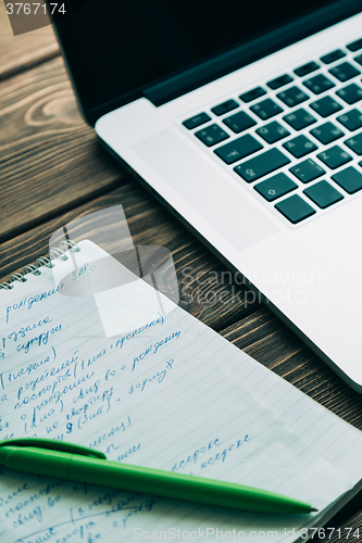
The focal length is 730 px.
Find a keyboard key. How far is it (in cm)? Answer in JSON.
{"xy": [261, 165], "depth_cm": 39.7}
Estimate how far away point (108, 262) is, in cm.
38.8
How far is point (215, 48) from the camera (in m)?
0.434
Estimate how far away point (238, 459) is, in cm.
32.7
